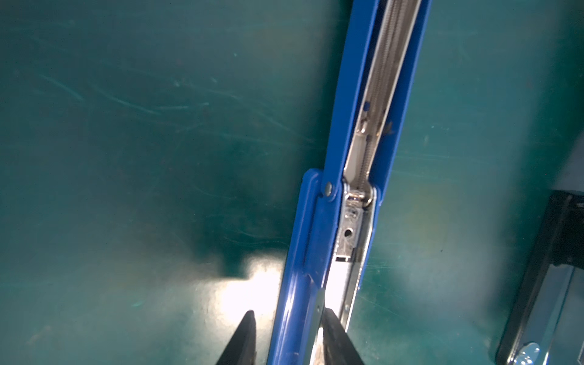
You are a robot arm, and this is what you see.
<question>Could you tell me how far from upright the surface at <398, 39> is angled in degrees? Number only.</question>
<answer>72</answer>
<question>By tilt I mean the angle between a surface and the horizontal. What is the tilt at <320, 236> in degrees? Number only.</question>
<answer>80</answer>
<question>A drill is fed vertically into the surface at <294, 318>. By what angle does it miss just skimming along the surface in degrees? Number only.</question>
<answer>48</answer>
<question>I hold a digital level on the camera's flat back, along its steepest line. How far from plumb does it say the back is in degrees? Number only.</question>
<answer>74</answer>
